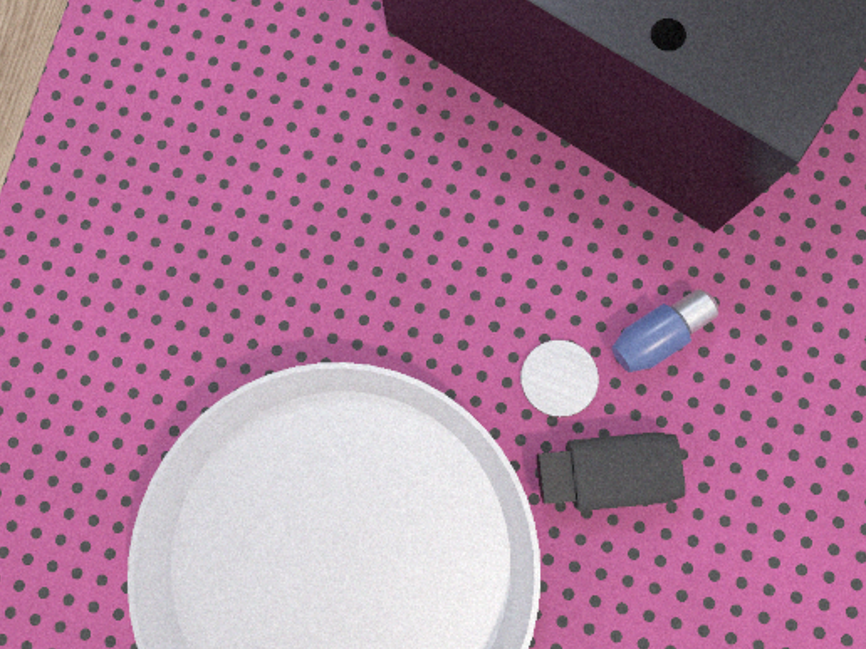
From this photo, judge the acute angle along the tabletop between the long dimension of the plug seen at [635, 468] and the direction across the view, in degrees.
approximately 5°
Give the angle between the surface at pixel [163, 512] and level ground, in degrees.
approximately 66°
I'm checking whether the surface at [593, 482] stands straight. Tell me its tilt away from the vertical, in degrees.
approximately 90°
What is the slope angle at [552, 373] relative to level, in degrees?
approximately 0°
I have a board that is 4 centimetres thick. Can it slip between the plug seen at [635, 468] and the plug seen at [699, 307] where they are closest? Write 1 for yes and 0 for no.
0
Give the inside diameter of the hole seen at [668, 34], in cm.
approximately 1 centimetre
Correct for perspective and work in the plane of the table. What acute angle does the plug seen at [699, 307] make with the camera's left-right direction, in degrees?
approximately 33°
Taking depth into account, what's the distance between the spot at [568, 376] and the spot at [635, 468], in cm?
approximately 4 centimetres
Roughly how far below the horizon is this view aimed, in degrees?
approximately 81°
